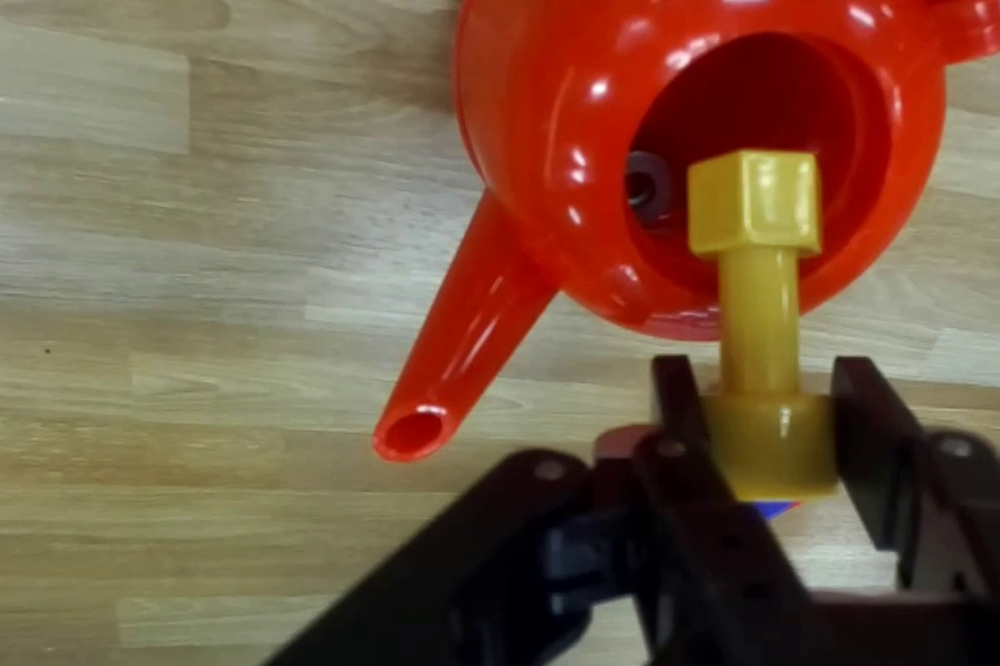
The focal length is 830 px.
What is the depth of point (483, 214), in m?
0.184
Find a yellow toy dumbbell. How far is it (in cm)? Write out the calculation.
Location: (760, 321)
Endpoints: (749, 149), (771, 499)
Size in pixels = √((771 − 749)² + (499 − 149)²) = 351 px
Physical size ≈ 6.6 cm
Distance from the camera = focal length × physical size / size in pixels = 830 × 6.6 / 351 = 15.6 cm
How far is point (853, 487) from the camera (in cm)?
15.9
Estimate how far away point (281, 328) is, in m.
0.248
